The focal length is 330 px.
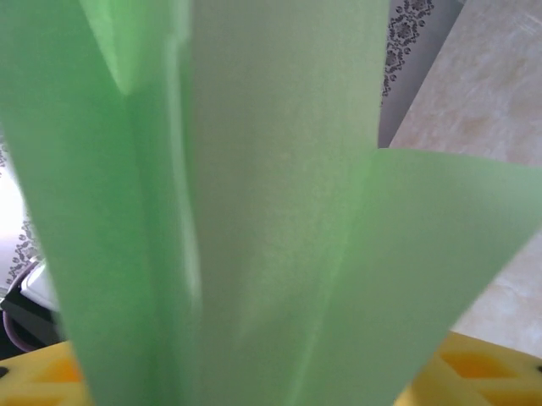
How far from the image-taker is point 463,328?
347 millimetres

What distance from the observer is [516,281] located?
31.4cm

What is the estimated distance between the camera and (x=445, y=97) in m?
0.558

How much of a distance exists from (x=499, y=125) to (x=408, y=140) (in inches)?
8.05

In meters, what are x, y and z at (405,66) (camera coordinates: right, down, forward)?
(0.283, -0.297, 0.699)

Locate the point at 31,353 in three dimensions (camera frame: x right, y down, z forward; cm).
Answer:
(-5.0, 3.1, 6.9)

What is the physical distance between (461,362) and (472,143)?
0.461 metres

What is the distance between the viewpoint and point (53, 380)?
0.217ft

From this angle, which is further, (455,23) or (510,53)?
(455,23)

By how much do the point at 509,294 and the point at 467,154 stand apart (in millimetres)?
213

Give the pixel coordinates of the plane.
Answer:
(279,211)

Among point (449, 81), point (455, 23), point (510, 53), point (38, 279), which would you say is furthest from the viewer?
point (455, 23)

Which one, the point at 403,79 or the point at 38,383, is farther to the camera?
the point at 403,79

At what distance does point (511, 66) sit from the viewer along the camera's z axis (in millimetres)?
440

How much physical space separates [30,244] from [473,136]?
0.696 metres

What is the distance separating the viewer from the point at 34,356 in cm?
6.9

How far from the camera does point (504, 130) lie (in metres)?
0.405

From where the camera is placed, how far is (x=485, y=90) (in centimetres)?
47.0
